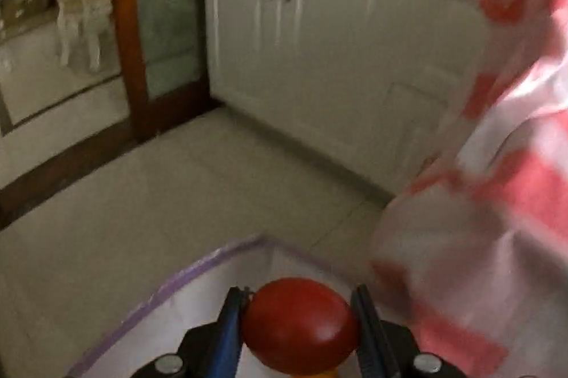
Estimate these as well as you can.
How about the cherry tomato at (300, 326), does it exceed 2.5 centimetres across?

Yep

